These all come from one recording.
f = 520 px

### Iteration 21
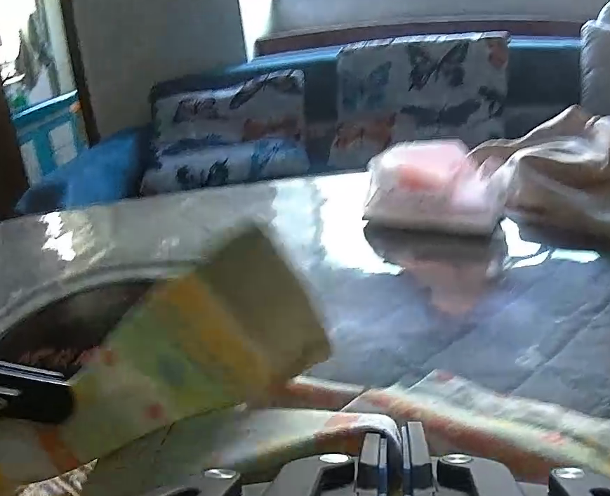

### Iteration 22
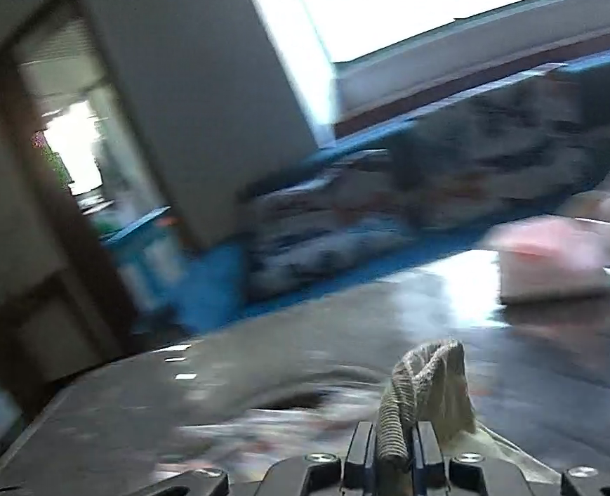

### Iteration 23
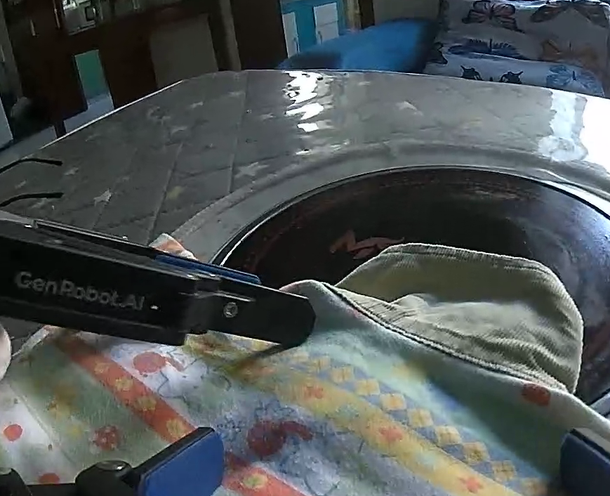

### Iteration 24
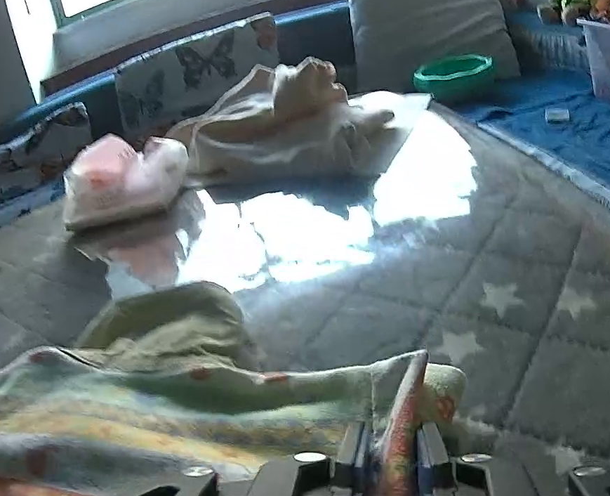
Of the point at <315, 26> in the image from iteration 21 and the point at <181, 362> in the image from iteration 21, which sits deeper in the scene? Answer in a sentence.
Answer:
The point at <315, 26> in the image from iteration 21 is further.
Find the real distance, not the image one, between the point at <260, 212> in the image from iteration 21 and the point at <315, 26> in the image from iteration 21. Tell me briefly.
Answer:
Around 2.19 metres.
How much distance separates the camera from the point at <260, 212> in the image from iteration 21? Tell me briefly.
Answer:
0.56 metres, roughly.
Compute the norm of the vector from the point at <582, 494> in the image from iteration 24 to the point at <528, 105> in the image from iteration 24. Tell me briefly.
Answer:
Around 1.51 metres, point to point.
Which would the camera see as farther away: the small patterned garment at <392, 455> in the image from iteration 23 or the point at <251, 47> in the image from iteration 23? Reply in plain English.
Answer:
The point at <251, 47> in the image from iteration 23, I'd say.
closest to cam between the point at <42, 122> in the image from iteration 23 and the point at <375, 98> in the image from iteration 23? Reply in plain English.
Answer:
The point at <375, 98> in the image from iteration 23, I think.
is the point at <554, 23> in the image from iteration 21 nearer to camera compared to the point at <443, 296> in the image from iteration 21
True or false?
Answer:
false
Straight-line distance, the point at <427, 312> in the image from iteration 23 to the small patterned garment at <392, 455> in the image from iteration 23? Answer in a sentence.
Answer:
I get 0.08 metres.
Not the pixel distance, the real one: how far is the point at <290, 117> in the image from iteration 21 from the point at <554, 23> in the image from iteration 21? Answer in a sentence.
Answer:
It comes to 1.30 metres.
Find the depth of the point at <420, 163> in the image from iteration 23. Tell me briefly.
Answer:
Roughly 0.36 metres from the viewpoint.
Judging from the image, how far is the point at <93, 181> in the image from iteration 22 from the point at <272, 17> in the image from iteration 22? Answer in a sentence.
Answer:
My estimate is 2.55 metres.
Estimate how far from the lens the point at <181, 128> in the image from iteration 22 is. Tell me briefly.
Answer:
Close to 2.31 metres.
